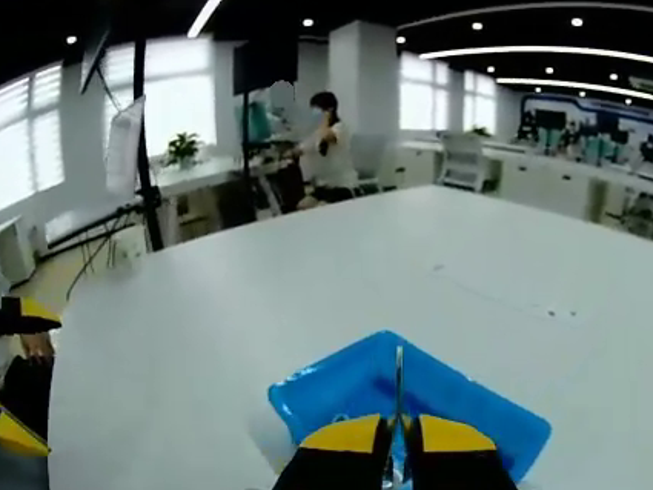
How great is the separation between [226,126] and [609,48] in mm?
5222

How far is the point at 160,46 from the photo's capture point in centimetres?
329.3

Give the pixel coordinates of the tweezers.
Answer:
(398, 383)

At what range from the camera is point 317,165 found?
7.328 ft

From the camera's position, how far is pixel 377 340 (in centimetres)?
26.6

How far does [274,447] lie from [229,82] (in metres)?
4.643

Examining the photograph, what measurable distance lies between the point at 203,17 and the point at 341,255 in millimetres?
3890

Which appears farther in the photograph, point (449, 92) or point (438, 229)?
point (449, 92)

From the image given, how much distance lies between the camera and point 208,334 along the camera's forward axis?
376mm

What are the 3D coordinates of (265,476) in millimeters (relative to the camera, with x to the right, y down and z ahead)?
(-55, 169, 196)

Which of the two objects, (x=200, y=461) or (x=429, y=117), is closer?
(x=200, y=461)

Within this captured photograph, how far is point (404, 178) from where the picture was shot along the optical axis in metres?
3.320

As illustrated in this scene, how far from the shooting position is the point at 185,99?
373.7 centimetres

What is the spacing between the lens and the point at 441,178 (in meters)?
2.933

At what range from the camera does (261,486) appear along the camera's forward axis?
18.7 centimetres

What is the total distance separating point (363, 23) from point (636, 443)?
454.7 cm

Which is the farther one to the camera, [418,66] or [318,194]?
[418,66]

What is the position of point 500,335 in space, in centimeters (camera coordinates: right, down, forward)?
(19.2, 10.3, 31.9)
